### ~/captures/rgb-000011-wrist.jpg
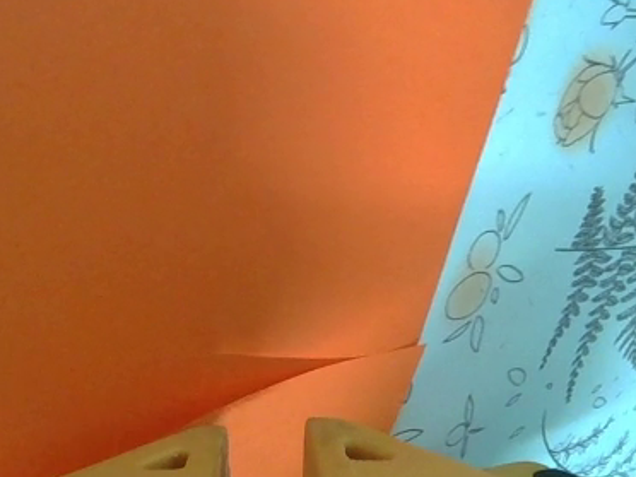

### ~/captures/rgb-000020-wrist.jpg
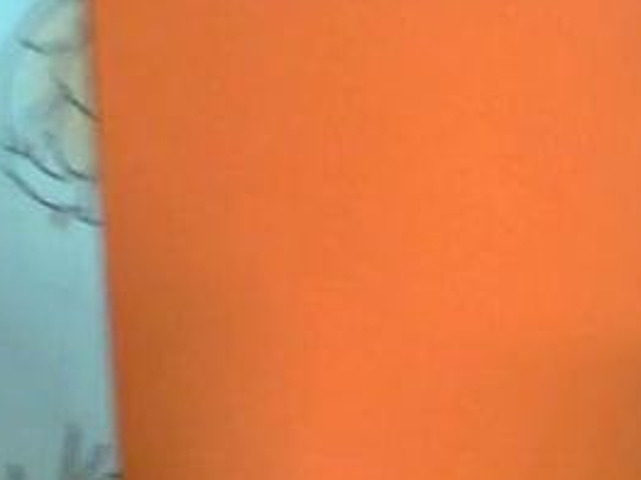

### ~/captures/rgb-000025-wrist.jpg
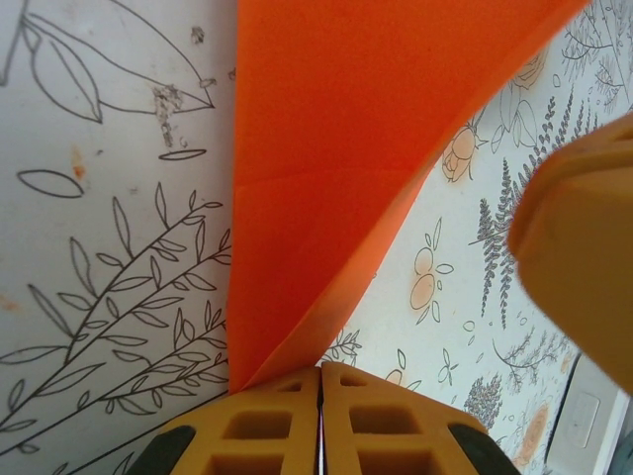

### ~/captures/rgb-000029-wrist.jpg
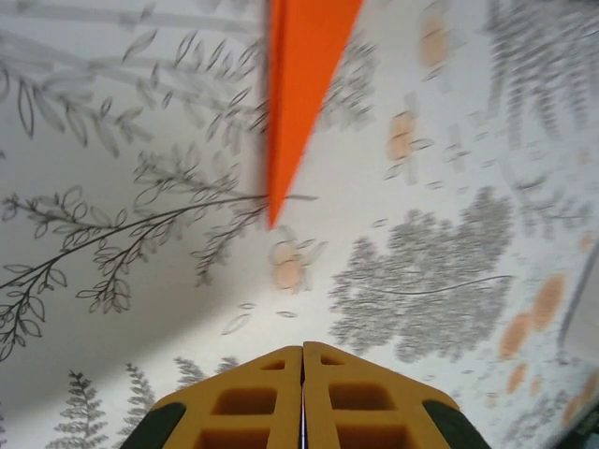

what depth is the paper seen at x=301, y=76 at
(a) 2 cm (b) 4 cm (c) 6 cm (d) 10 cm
(d)
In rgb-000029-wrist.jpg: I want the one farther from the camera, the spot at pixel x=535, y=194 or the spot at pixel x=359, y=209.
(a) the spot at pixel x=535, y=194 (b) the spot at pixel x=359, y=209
(a)
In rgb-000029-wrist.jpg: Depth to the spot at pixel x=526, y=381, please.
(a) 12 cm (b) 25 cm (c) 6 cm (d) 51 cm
(b)
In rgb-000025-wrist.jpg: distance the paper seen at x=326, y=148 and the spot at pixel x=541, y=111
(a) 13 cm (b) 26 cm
(a)
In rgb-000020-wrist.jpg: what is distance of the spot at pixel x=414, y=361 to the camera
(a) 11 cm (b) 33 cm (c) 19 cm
(a)
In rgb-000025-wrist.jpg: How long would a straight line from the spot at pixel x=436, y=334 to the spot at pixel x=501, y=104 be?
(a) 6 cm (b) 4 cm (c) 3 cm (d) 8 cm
(d)
